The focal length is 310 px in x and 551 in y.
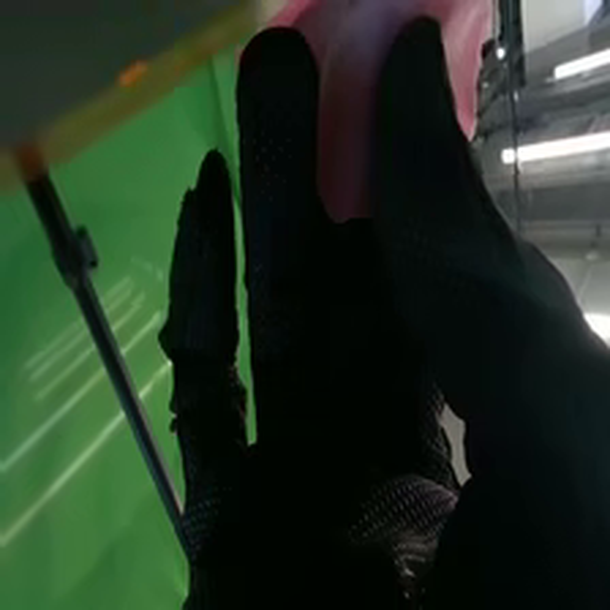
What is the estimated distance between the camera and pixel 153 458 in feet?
1.33

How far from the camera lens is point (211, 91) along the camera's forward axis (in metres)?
1.23

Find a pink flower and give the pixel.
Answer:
(358, 123)
